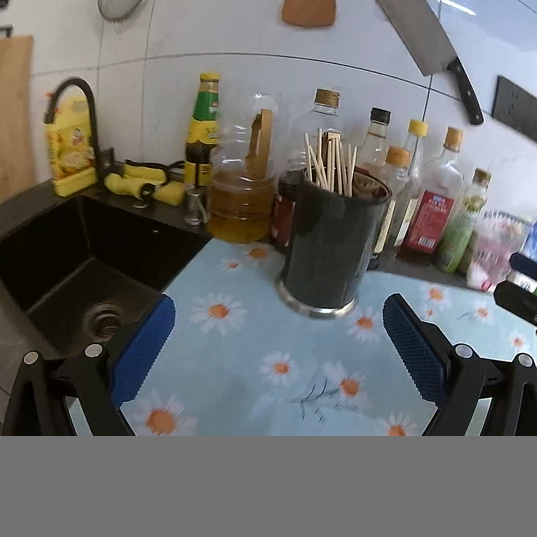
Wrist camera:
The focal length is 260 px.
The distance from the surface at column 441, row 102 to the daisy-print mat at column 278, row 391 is 19.5 inches.
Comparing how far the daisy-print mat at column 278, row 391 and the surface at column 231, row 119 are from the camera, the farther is the surface at column 231, row 119.
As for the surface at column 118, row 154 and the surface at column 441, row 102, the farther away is the surface at column 118, row 154.
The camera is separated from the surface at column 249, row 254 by 16.0 inches.
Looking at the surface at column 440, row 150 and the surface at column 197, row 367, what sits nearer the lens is the surface at column 197, row 367.
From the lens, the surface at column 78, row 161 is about 19.8 inches away.
